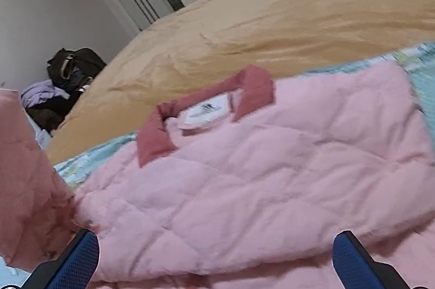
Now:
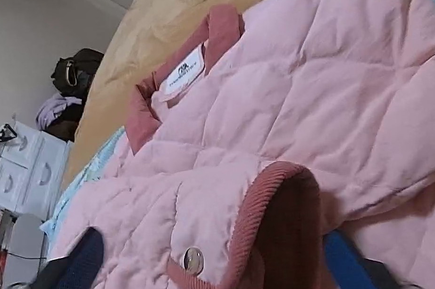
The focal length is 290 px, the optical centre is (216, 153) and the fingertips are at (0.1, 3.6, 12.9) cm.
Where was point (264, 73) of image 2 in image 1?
[296, 139]
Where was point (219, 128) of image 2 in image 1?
[244, 164]
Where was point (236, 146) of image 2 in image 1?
[259, 182]
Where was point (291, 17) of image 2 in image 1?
[325, 106]
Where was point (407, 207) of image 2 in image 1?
[375, 247]
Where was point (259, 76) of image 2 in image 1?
[293, 140]
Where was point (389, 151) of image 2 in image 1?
[373, 208]
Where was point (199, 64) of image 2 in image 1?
[225, 109]
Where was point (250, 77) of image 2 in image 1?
[283, 137]
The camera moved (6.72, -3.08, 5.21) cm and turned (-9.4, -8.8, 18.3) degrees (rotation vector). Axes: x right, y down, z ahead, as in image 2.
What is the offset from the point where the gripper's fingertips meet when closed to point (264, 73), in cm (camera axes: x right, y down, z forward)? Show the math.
Same point in image 1: (296, 139)
Lens distortion: small
Without the rotation = (296, 139) rotated by (9.4, 8.8, -18.3) degrees = (332, 55)
Disparity in x = 332 - 264 = 68 px
Pixels from centre = 332 - 216 = 116 px
Depth = (focal length * move right - pixels from centre * move ahead) / disparity = (290 * 6.72 - 116 * 5.21) / 68 = (1948.8 - 604.36) / 68 = 1344.44 / 68 = 19.8 cm
Right of the camera: about 3.4 cm
Down from the camera: about -5.7 cm
From the fingertips = (right, down, depth) - fingertips = (3.4, -5.7, 19.8) - (0.1, 3.6, 12.9) = (3.3, -9.3, 6.9) cm
Between the fingers? no
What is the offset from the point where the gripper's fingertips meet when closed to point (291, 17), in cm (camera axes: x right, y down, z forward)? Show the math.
Same point in image 1: (325, 106)
Lens distortion: significant, but it mostly cancels in the depth
Without the rotation = (325, 106) rotated by (9.4, 8.8, -18.3) degrees = (355, 6)
Disparity in x = 355 - 291 = 64 px
Pixels from centre = 355 - 216 = 139 px
Depth = (focal length * move right - pixels from centre * move ahead) / disparity = (290 * 6.72 - 139 * 5.21) / 64 = (1948.8 - 724.19) / 64 = 1224.61 / 64 = 19.1 cm
Right of the camera: about 5.5 cm
Down from the camera: about -10.0 cm
From the fingertips = (right, down, depth) - fingertips = (5.5, -10.0, 19.1) - (0.1, 3.6, 12.9) = (5.4, -13.6, 6.2) cm
Between the fingers? no
